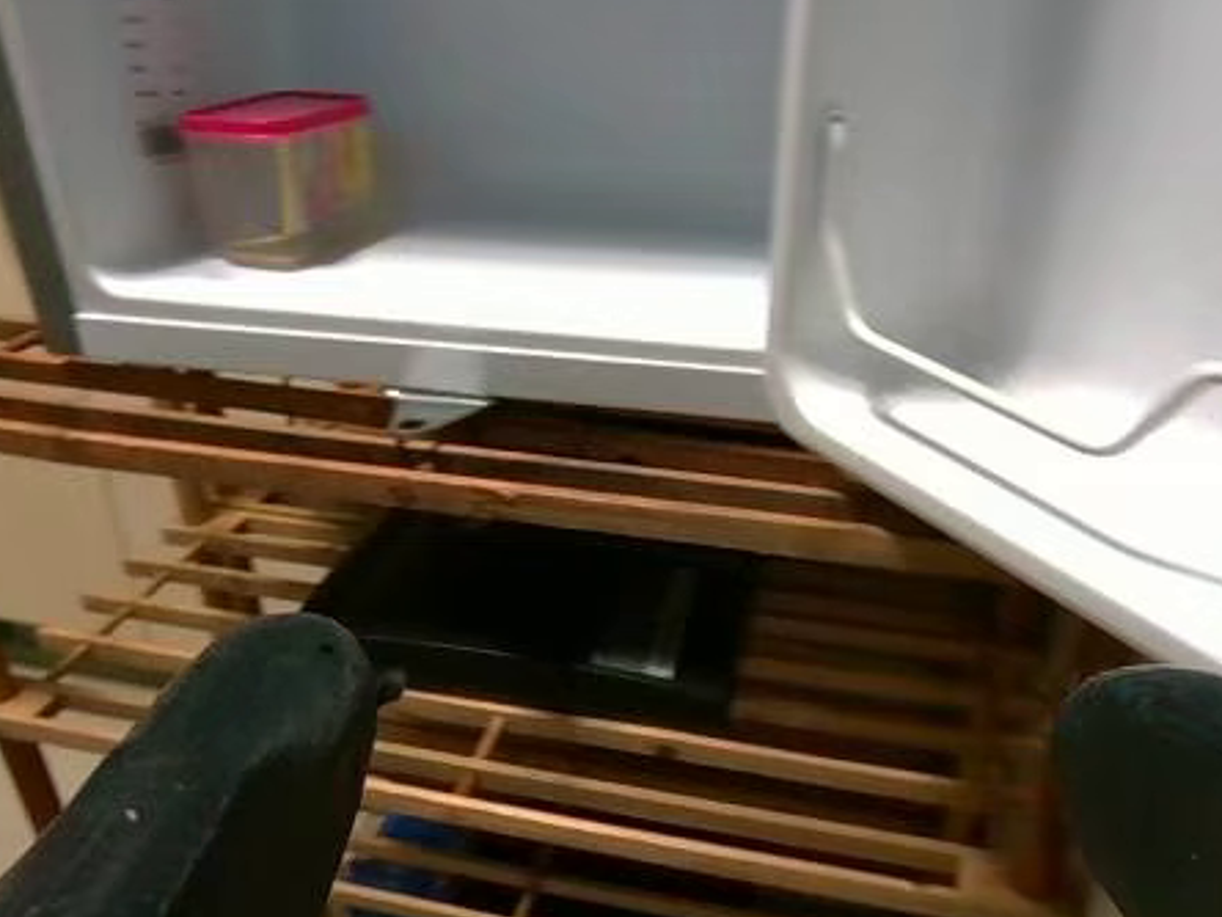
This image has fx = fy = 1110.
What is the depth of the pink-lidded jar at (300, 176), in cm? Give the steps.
Real span ≈ 8.9 cm
Opposite edges: (196, 194), (372, 165)
Apparent span = √((372 - 196)² + (194 - 165)²) = 178 px
Distance from the camera = focal length × real span / apparent span = 1110 × 8.9 / 178 = 55.5 cm
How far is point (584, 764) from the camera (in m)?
0.593
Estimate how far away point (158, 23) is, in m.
0.530
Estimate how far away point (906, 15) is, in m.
0.276
